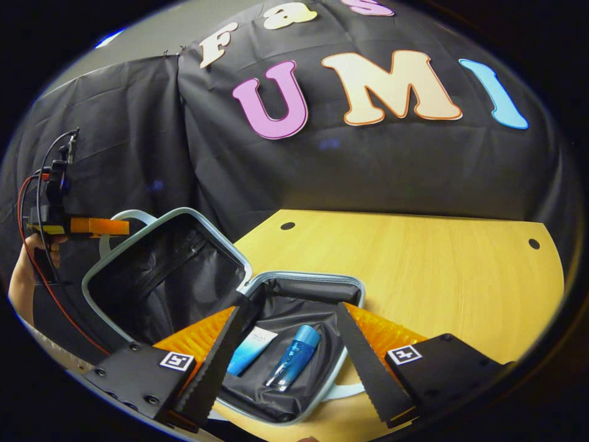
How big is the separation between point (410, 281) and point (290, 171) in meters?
0.594

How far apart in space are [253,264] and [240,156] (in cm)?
52.9

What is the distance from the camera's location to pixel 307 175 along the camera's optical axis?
0.725 metres

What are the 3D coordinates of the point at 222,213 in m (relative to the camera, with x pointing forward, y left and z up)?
(0.993, 0.381, 0.044)

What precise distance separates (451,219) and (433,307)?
417mm

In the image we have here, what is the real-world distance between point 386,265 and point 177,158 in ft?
3.304

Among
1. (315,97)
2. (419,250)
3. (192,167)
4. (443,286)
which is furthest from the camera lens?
(192,167)

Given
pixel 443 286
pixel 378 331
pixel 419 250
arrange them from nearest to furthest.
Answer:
pixel 378 331 → pixel 443 286 → pixel 419 250

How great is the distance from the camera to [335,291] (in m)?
0.350

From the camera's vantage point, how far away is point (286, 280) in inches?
15.92

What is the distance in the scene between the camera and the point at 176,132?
2.506 ft

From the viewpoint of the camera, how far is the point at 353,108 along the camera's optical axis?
511 mm

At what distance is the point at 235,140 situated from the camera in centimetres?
76.3

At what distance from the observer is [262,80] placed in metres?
0.556

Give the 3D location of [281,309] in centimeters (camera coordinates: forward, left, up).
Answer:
(38.5, 2.6, -21.7)

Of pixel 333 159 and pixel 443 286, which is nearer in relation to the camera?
pixel 443 286

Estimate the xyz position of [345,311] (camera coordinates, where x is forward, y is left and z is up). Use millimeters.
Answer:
(128, -39, -75)

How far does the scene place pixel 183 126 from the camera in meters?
0.799

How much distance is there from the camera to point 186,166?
0.858 metres

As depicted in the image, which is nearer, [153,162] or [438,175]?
[438,175]

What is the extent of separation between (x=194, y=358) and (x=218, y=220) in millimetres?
1038

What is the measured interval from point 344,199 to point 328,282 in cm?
43.2

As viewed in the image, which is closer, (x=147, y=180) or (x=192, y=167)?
(x=147, y=180)
